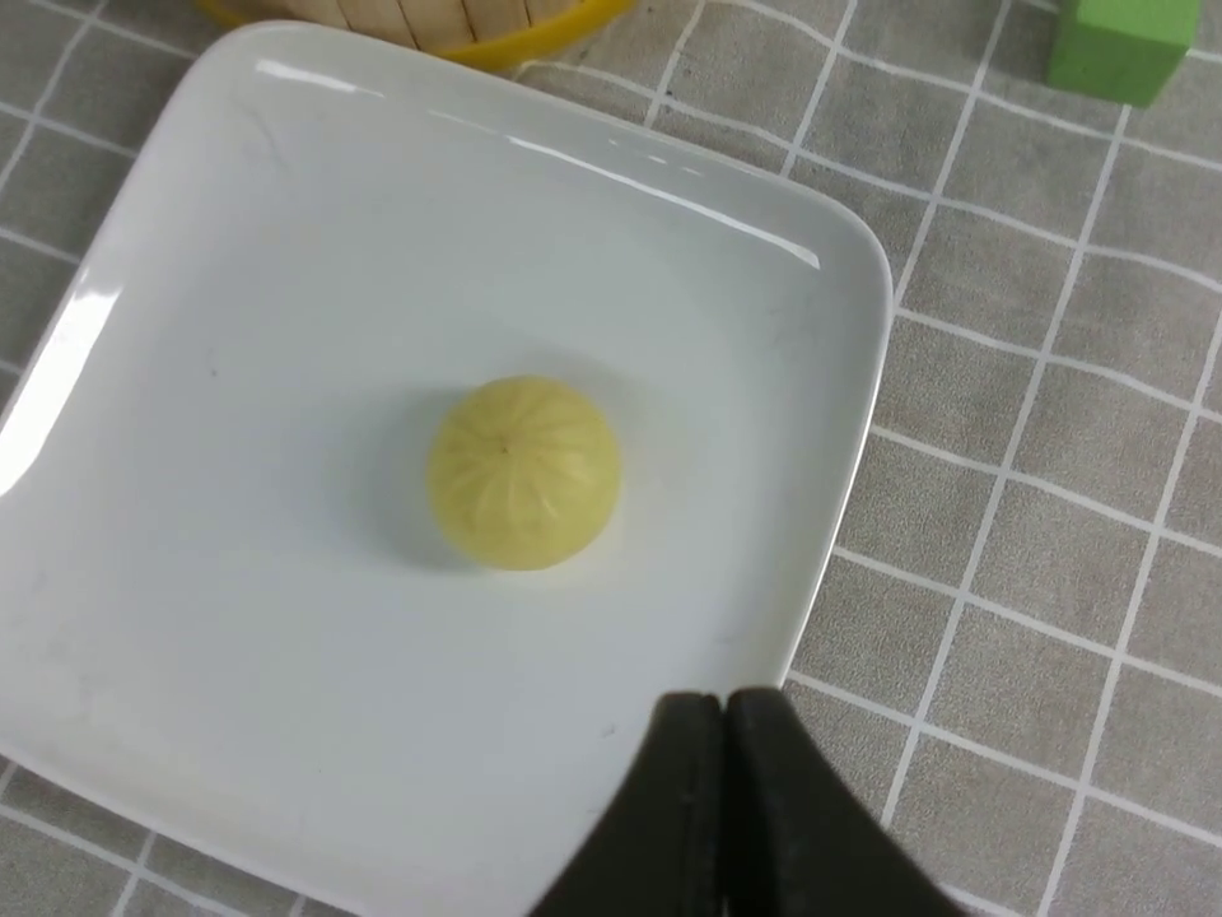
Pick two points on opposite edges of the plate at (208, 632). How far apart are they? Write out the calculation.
Actual size ≈ 24.7 cm
Edge pixels: (49, 328), (794, 642)
Size in pixels = √((794 - 49)² + (642 - 328)²) = 808 px
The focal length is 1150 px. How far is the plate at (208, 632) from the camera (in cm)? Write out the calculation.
Depth = focal length × actual size / size in pixels = 1150 × 24.7 / 808 = 35.2 cm
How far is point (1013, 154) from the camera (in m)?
0.382
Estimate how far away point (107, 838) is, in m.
0.337
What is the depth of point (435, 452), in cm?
32.0
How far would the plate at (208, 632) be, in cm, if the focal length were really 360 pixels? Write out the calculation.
Depth = focal length × actual size / size in pixels = 360 × 24.7 / 808 = 11.0 cm
